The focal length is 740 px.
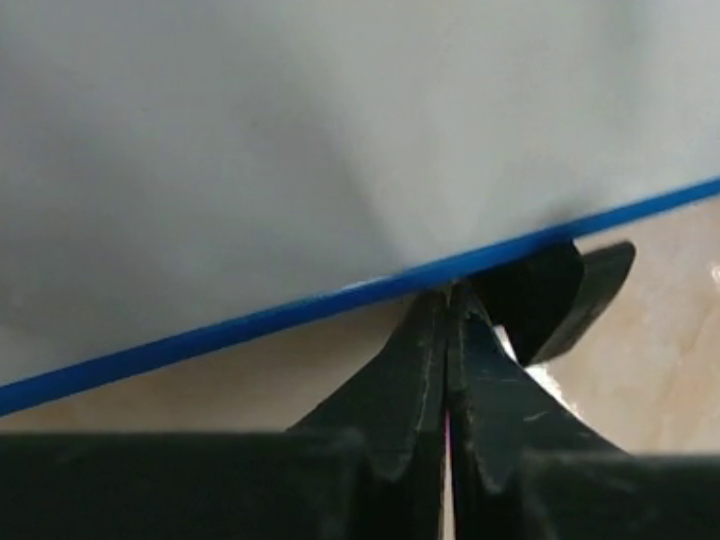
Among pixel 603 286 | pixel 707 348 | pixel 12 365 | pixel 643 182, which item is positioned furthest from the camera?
pixel 707 348

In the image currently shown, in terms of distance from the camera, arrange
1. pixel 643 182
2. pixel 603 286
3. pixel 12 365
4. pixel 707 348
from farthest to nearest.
pixel 707 348 → pixel 643 182 → pixel 603 286 → pixel 12 365

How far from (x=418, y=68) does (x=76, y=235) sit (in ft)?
0.227

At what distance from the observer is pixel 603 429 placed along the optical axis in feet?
0.598

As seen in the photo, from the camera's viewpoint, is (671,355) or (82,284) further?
(671,355)

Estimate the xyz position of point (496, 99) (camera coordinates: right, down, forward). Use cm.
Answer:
(2.9, -3.6, 15.2)

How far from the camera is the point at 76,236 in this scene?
4.92 inches

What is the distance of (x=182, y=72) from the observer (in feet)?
0.415

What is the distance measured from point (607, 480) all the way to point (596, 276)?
0.114 metres

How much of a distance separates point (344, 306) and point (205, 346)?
1.09 inches

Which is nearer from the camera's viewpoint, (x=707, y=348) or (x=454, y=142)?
(x=454, y=142)

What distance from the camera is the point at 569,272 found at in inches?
5.56

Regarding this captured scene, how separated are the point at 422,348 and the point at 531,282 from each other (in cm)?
4.2

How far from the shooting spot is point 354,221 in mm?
145

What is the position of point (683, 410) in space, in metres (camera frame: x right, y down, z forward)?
(0.087, 0.038, 0.194)

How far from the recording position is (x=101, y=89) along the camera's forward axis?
0.400 ft

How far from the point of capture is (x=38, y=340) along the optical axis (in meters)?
0.126

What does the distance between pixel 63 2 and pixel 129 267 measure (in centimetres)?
4.4

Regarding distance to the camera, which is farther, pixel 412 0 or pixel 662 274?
pixel 662 274

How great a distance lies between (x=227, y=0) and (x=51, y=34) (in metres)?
0.028

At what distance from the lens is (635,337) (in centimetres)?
18.0

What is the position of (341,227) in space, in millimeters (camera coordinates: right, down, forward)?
(-3, -8, 144)

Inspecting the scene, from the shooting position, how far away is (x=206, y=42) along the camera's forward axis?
12.7 centimetres
